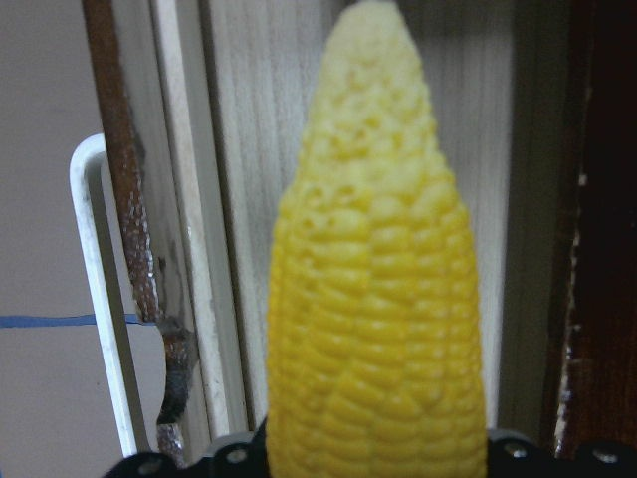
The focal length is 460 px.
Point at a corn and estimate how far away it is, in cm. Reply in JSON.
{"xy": [374, 382], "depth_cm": 10.3}
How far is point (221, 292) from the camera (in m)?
0.196
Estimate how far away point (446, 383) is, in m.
0.106
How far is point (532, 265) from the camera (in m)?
0.194
